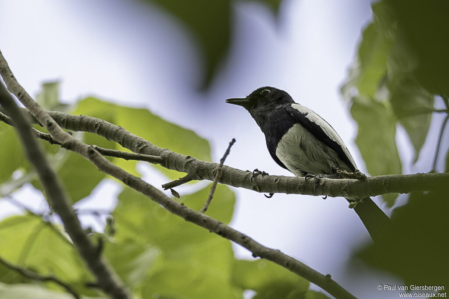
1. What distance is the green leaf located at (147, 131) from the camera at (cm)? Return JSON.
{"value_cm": 60.1}
